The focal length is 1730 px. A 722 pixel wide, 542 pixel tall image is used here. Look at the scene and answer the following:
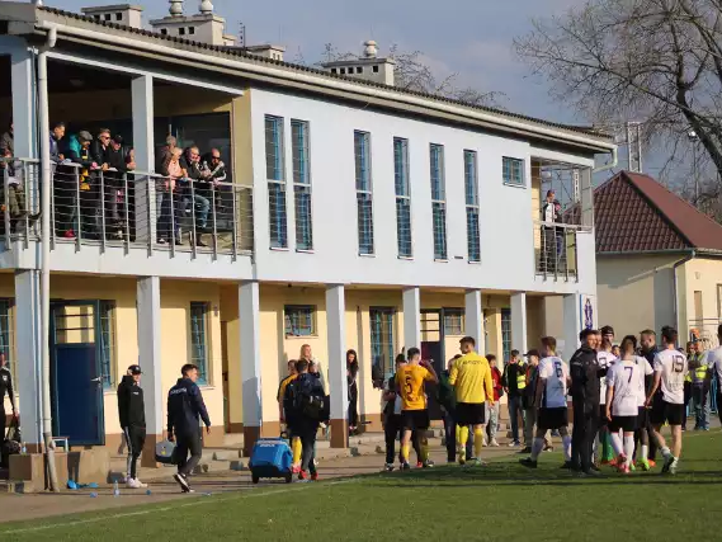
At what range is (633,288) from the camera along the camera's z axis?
5434 cm

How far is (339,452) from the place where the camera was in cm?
3071

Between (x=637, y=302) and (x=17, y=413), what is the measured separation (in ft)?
101

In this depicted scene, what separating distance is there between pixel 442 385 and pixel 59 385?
6.15 meters

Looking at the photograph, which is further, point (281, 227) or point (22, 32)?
point (281, 227)

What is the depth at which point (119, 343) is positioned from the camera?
29017 millimetres

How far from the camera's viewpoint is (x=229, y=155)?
1152 inches

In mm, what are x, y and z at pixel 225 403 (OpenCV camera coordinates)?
(-2522, 2452, 32083)

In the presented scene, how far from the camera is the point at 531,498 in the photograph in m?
19.1

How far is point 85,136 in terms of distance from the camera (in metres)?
25.7

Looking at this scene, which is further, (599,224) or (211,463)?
(599,224)

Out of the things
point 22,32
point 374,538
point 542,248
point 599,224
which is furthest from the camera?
point 599,224

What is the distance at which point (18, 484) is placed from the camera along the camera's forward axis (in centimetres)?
2319

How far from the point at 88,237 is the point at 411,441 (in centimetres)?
610

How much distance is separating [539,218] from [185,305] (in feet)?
42.4

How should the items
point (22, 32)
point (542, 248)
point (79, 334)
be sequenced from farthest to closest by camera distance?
1. point (542, 248)
2. point (79, 334)
3. point (22, 32)

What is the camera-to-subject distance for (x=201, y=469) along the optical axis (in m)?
26.9

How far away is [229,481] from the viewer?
82.3 feet

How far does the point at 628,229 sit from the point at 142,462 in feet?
104

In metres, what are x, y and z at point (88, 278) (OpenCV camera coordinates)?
(-4.44, 0.12, 28.13)

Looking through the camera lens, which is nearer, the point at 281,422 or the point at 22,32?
the point at 22,32

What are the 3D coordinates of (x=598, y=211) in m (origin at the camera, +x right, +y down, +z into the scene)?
(7.89, -1.98, 57.35)

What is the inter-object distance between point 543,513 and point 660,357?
6.64m
